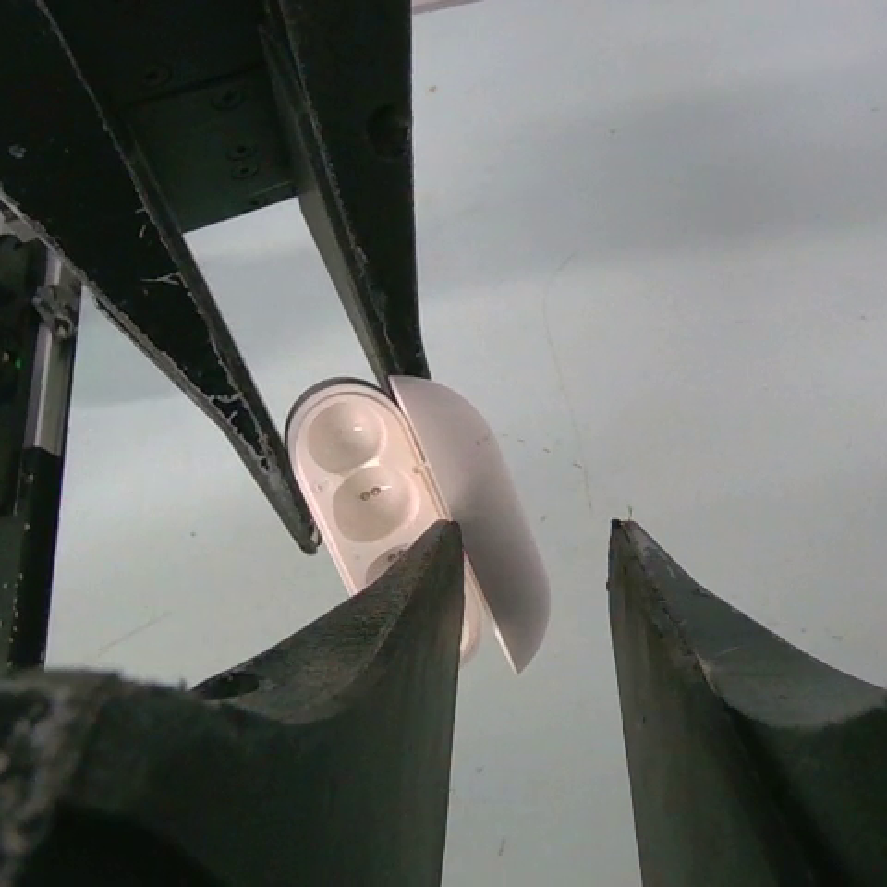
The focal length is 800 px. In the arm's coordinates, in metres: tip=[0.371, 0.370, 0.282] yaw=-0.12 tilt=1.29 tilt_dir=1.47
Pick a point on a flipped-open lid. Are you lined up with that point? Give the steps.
Flipped-open lid: pixel (479, 501)
Spot straight below the gripper: (536, 538)
Gap right in the image ≈ -0.010 m
Gap up in the image ≈ 0.005 m
Image right, in the arm's axes = (cos(yaw), sin(yaw)) = (cos(-0.12), sin(-0.12)) = (0.993, -0.120)
Image up, in the arm's axes = (-sin(yaw), cos(yaw)) = (0.120, 0.993)
Move = gap right × image right + gap up × image up = -0.010 × (0.993, -0.120) + 0.005 × (0.120, 0.993) = (-0.009, 0.006) m
Target = tip + move = (0.371, 0.370) + (-0.009, 0.006) = (0.362, 0.376) m
Length of the move = √((-0.009)² + 0.006²) = 0.011 m
Lined up (within 0.02 m)? 0.011 < 0.02, so yes
